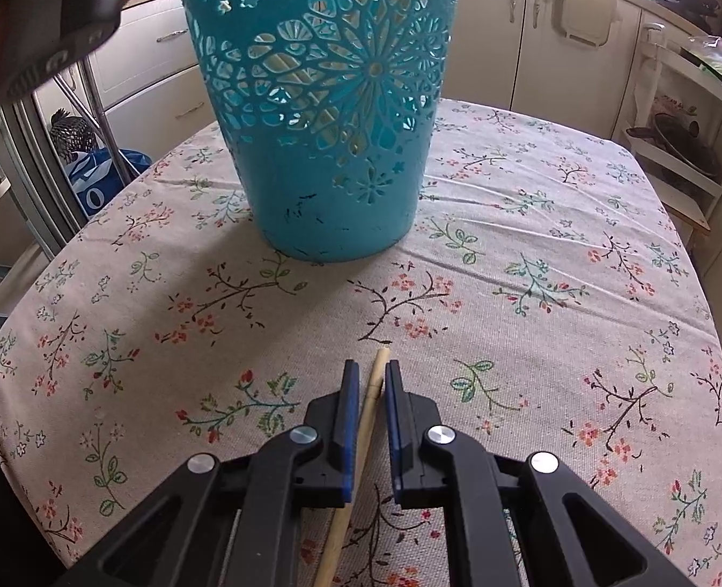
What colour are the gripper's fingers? The gripper's fingers are black.
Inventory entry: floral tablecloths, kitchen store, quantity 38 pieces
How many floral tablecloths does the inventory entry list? The inventory entry lists 38 pieces.
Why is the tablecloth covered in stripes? The tablecloth isn't striped; it has a print of small flowers and leafy sprigs.
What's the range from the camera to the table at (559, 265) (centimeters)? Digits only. 16.5
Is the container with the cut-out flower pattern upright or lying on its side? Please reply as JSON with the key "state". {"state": "upright"}
